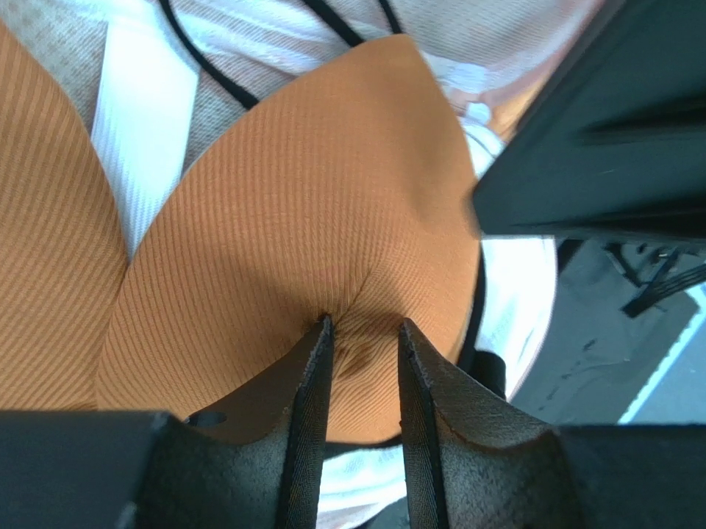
**Pushing the black strap located at (240, 98) from its left side in the image, would it travel toward the edge or the middle of the photo?
[1] the edge [2] the middle**
2

**If the black strap located at (240, 98) were pushed a little toward the left edge of the frame, would it get farther from the centre?
[1] no [2] yes**
2

